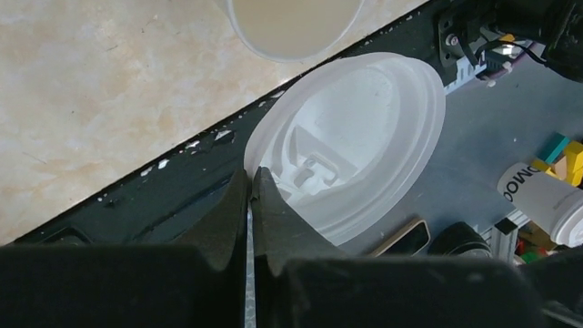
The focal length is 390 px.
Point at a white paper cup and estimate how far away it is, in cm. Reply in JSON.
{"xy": [565, 210], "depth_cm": 55.4}
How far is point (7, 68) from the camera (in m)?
0.270
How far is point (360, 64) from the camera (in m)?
0.142
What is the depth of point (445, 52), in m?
0.434
